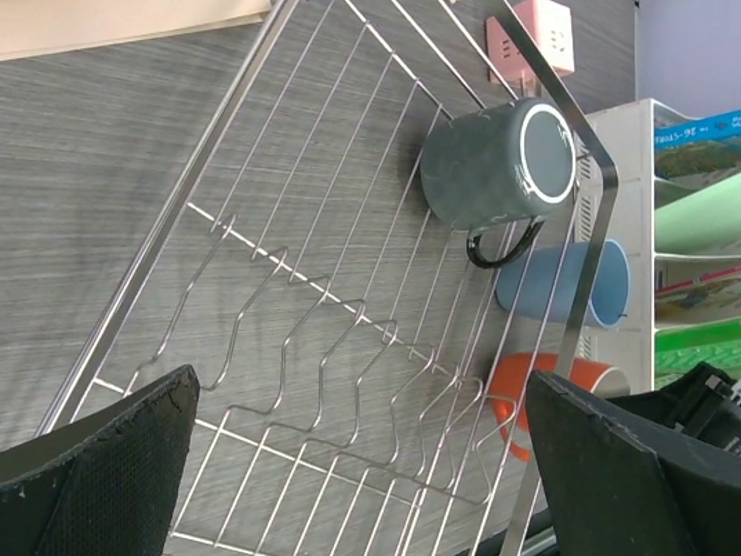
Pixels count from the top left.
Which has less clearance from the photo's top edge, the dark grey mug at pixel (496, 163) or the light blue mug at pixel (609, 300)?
The dark grey mug
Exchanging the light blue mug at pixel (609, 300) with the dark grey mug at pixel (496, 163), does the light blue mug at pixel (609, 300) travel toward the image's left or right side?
Left
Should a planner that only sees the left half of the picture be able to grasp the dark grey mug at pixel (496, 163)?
No
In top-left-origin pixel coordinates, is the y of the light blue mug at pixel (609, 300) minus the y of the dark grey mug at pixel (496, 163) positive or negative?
Positive
